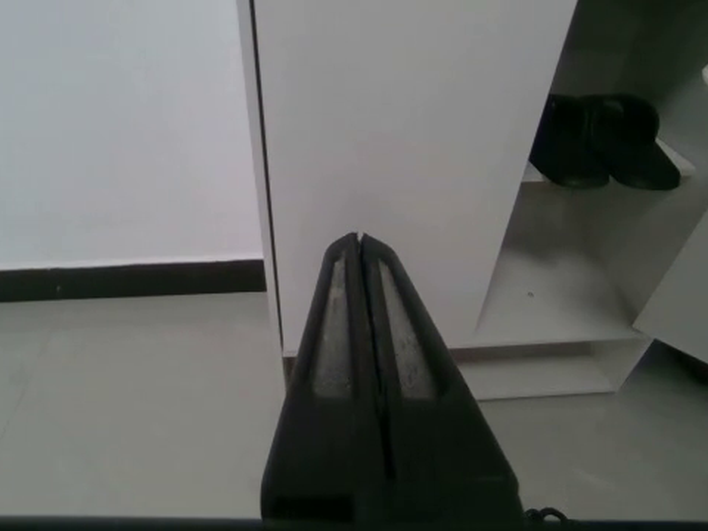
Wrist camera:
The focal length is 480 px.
- How far is pixel [484, 379] located from the black slippers at [605, 140] (cm)? Reply in plain English.
- About 34.1 cm.
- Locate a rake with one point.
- I can't answer that: there isn't a rake in the photo.
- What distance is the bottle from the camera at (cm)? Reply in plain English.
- This image doesn't seem to have a bottle in it.
